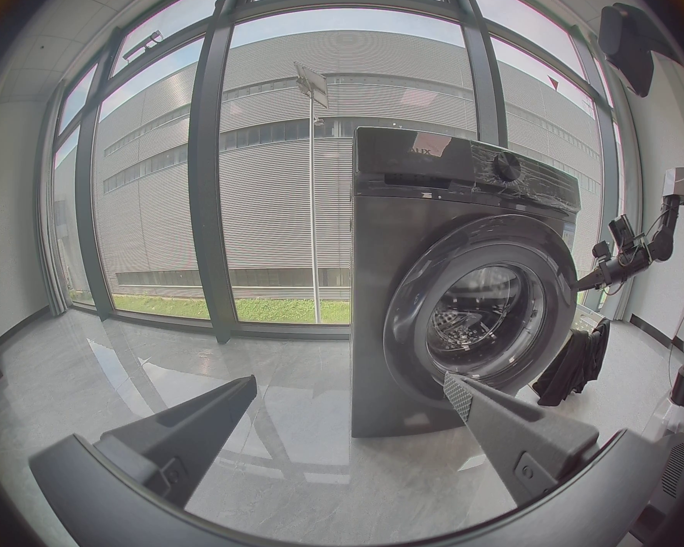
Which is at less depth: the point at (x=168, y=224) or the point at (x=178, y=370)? point at (x=178, y=370)
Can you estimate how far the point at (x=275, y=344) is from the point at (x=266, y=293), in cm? 29.8
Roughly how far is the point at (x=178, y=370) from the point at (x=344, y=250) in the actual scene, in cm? 107.1
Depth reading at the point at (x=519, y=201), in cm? 30.0
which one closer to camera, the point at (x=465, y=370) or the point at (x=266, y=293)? point at (x=465, y=370)
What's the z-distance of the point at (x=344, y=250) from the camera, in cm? 102.6
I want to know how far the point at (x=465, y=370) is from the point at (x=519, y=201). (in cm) 41.5
